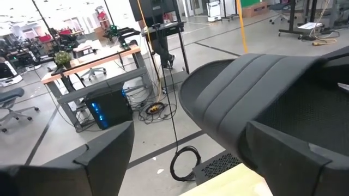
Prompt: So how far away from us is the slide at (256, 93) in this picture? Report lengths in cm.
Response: 12.4 centimeters

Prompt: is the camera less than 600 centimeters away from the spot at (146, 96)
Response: yes

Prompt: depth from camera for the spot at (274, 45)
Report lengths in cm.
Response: 358.7 centimeters

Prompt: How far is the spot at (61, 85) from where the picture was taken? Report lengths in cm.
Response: 253.2 centimeters

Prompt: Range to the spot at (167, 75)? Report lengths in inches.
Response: 124.3 inches

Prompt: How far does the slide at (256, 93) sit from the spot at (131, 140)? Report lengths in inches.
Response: 3.5 inches

